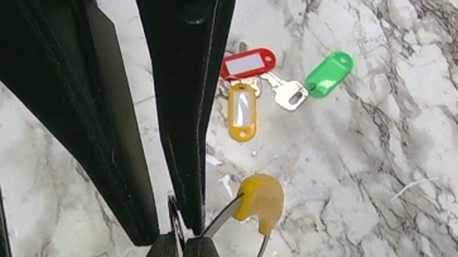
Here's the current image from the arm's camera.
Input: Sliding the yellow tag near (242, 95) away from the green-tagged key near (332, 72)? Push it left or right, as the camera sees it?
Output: Left.
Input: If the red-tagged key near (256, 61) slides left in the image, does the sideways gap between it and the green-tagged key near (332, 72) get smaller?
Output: No.
